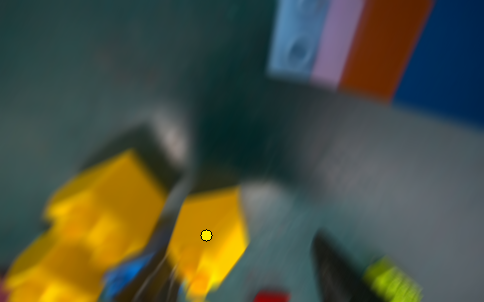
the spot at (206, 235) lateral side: Left.
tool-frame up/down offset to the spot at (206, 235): 2.7 centimetres up.
